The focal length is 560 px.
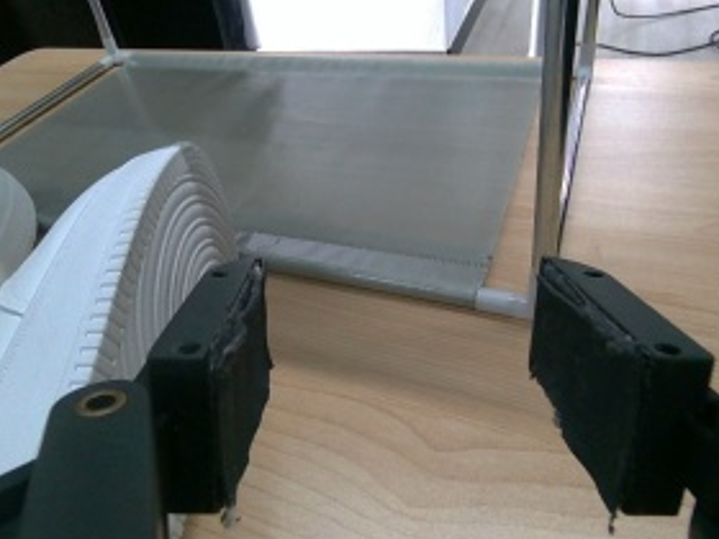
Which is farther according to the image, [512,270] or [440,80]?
[440,80]

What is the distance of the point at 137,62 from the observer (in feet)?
1.880

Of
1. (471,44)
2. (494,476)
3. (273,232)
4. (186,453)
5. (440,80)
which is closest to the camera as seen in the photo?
(186,453)

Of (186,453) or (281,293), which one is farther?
(281,293)

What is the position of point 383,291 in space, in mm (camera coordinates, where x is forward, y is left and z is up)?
(293, -13, -11)

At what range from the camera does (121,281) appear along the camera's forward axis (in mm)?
172

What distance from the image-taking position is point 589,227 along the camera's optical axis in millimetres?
310

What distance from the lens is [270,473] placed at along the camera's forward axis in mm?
229

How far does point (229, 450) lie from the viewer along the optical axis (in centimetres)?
7.6

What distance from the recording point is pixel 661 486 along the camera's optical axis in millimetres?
74

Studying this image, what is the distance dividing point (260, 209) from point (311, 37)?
178.7 centimetres

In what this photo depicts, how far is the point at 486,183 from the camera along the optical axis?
0.349 m

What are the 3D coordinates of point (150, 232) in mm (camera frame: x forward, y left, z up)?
(193, 73, 13)

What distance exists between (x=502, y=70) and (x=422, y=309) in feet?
0.868

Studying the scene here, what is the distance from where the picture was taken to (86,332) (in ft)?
0.527

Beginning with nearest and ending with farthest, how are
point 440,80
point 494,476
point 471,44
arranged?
point 494,476 → point 440,80 → point 471,44

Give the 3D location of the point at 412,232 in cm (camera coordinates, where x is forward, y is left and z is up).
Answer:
(32.3, -3.0, 2.2)

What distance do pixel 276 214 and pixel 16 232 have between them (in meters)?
0.145

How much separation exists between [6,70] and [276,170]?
0.436 metres

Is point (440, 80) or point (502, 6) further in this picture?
point (502, 6)

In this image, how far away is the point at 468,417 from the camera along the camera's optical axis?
0.769ft

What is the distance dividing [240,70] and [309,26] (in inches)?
61.55

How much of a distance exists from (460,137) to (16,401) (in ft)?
1.041
